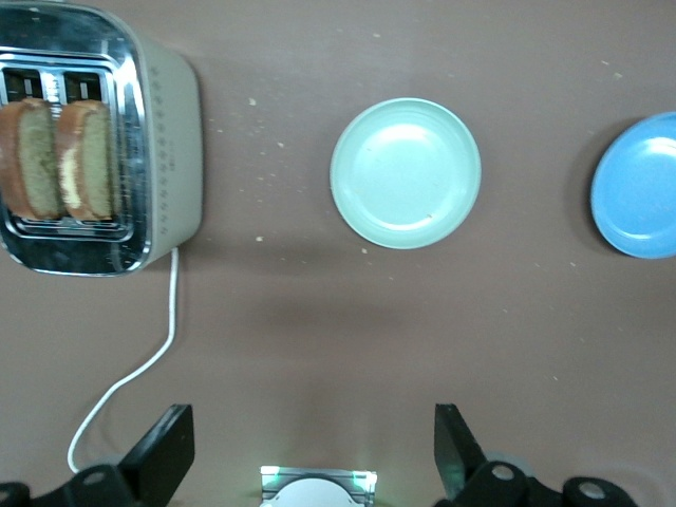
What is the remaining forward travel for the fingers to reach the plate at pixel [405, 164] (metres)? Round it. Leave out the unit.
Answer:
0.41
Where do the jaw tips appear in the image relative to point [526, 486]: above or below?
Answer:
Above
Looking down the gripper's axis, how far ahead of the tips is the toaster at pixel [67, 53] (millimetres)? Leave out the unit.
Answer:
210
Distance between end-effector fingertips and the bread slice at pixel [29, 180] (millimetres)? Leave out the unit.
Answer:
343
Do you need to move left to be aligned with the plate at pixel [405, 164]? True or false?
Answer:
False
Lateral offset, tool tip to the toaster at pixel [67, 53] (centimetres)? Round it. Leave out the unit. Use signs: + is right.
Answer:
-23
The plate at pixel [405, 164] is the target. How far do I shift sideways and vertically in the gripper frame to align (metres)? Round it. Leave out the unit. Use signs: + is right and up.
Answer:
[0.10, 0.16]
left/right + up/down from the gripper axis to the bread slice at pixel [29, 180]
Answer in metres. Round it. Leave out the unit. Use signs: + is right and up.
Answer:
[-0.26, 0.11]
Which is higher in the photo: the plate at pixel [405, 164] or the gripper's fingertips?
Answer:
The plate at pixel [405, 164]
